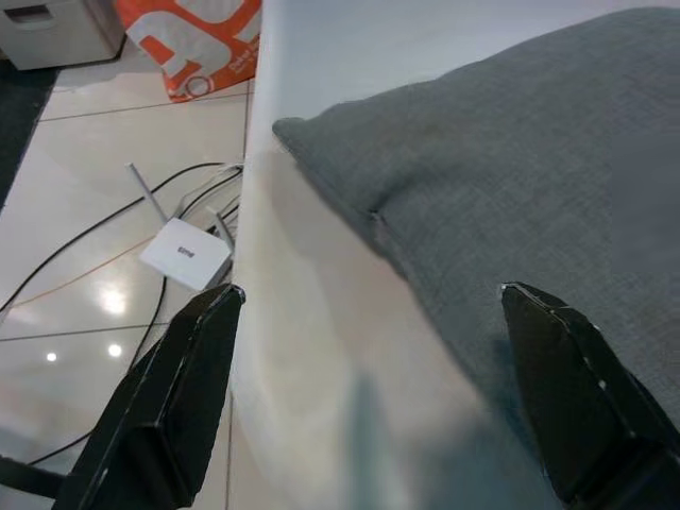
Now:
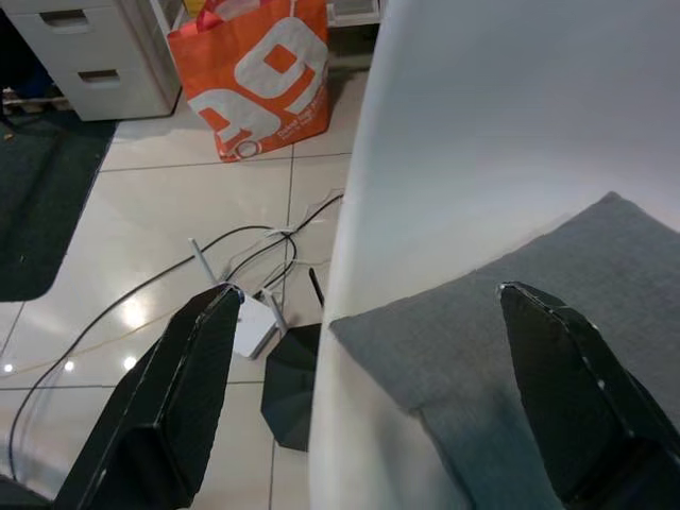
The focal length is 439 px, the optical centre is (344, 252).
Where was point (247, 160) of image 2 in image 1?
[199, 100]
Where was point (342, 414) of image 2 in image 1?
[256, 261]
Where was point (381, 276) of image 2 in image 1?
[306, 117]
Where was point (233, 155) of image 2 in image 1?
[183, 94]
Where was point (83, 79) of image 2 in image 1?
[12, 18]
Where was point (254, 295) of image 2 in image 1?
[207, 230]
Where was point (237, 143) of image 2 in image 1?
[186, 80]
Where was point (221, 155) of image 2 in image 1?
[170, 95]
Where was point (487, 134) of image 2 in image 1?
out of view
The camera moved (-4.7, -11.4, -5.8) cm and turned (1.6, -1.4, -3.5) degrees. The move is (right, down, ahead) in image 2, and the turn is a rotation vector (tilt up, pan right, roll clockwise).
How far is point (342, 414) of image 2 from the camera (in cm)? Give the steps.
Match in image 1: (256, 261)
Lens distortion: small
With the camera's turn undone = (256, 261) rotated by (-1.6, 1.4, 3.5) degrees = (266, 268)
Parallax in y = 268 - 414 = -146 px
Pixels from centre = 268 - 252 = 16 px
Depth = (focal length * move down - pixels from centre * move ahead) / parallax = (439 * (-11.4) - 16 * (-5.8)) / (-146) = (-5004.6 - (-92.8)) / (-146) = -4911.8 / (-146) = 33.6 cm
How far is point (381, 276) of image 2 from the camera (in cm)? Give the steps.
Match in image 1: (306, 117)
Lens distortion: small
With the camera's turn undone = (306, 117) rotated by (-1.6, 1.4, 3.5) degrees = (325, 129)
Parallax in y = 129 - 276 = -147 px
Pixels from centre = 129 - 252 = -123 px
Depth = (focal length * move down - pixels from centre * move ahead) / parallax = (439 * (-11.4) - (-123) * (-5.8)) / (-147) = (-5004.6 - 713.4) / (-147) = -5718 / (-147) = 38.9 cm
